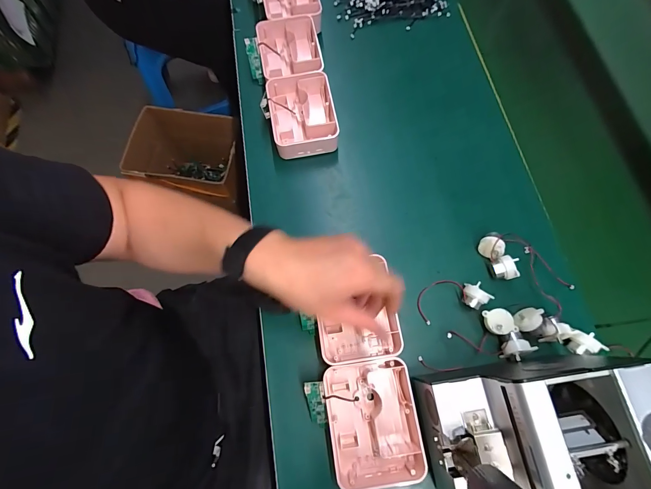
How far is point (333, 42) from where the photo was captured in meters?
0.595

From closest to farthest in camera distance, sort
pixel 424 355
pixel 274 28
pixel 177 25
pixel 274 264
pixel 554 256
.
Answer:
pixel 274 264 → pixel 424 355 → pixel 554 256 → pixel 274 28 → pixel 177 25

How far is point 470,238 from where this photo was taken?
49.2cm

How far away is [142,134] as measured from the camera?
1110 millimetres

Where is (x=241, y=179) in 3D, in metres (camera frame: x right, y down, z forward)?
(-0.294, -0.228, 1.111)

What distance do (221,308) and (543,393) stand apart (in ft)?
1.485

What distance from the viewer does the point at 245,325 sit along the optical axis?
549 mm

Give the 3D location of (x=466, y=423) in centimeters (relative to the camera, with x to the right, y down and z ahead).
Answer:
(14.2, 18.0, 31.7)

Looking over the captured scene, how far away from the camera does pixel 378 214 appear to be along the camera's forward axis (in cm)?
50.1

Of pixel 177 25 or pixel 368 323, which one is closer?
pixel 368 323

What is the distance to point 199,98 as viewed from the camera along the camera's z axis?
1477 mm

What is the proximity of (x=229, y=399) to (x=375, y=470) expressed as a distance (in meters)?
0.255

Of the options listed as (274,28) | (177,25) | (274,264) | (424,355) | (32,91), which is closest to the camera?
(274,264)

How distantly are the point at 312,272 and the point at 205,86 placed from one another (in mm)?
1436

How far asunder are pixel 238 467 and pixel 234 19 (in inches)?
30.23

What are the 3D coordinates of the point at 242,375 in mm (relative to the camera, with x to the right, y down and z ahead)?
(-139, 218, 527)

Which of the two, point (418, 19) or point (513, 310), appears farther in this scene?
point (418, 19)

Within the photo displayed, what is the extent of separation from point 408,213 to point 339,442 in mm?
330

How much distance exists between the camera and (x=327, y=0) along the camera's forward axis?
0.601 metres

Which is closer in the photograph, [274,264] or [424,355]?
[274,264]

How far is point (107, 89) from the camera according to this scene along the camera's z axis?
1.433 m

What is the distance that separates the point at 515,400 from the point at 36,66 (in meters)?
1.906

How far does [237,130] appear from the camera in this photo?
1.073 meters
